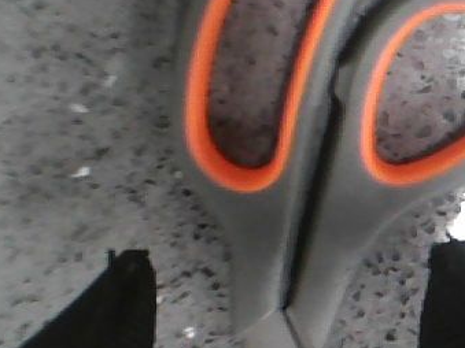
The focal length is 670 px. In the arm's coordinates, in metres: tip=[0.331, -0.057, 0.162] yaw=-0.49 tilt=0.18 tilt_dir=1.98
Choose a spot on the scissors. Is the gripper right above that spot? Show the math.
Scissors: at (301, 215)
Going straight down, the gripper lands at: (311, 213)
Offset right in the picture ≈ -0.003 m
Offset up in the picture ≈ -0.001 m
Picture right, in the arm's axes = (cos(yaw), sin(yaw)) = (cos(-0.49), sin(-0.49)) = (0.882, -0.471)
Picture up, in the arm's axes = (-sin(yaw), cos(yaw)) = (0.471, 0.882)
Move = offset right × picture right + offset up × picture up = -0.003 × (0.882, -0.471) + (-0.001) × (0.471, 0.882) = (-0.003, 0.001) m
Target = tip + move = (0.331, -0.057) + (-0.003, 0.001) = (0.328, -0.056) m
Distance to move = √((-0.003)² + 0.001²) = 0.003 m
Lined up (within 0.02 m)? 0.003 < 0.02, so yes
